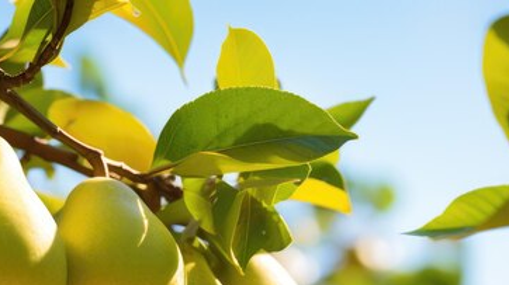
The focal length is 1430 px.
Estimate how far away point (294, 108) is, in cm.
67.4
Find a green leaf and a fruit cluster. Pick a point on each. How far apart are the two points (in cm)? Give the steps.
Green leaf: at (246, 132), depth ≈ 68.6 cm
Fruit cluster: at (38, 257), depth ≈ 62.7 cm
Difference in the image plane ≈ 11.4 cm
Depth difference = 68.6 - 62.7 = 5.9 cm
Distance = √(difference in the image plane² + depth difference²) = √(11.4² + 5.9²) = 12.8 cm
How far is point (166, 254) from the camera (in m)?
0.661
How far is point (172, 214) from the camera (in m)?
0.749
